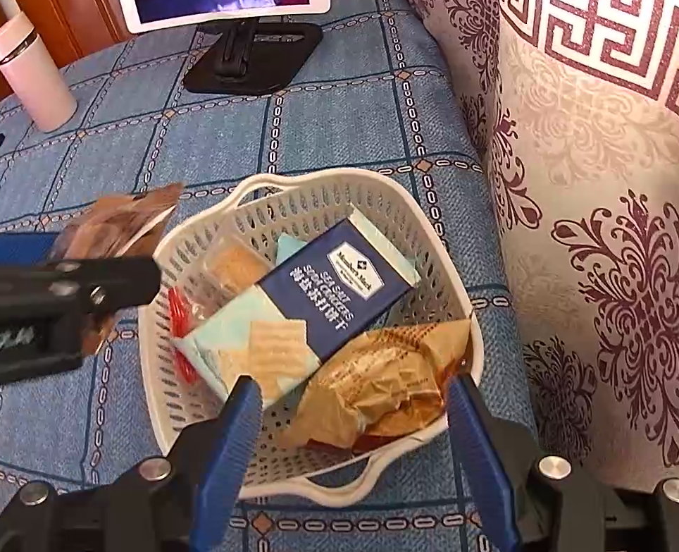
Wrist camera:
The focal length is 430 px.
Operator: Is pixel 210,347 more remote from the camera than pixel 668,121?
Robot: Yes
Operator: Is pixel 605,276 more remote from the camera than pixel 52,210?
Robot: No
Operator: Is pixel 267,83 more remote from the camera than pixel 441,187?
Robot: Yes
Operator: Looking at this photo, what's the depth of pixel 76,110? Tell me briefly.
Robot: Maybe 47.2 centimetres.
Operator: Say how far pixel 605,276 is from pixel 76,110. Answer in a sentence.
Robot: That's roughly 60.7 centimetres.
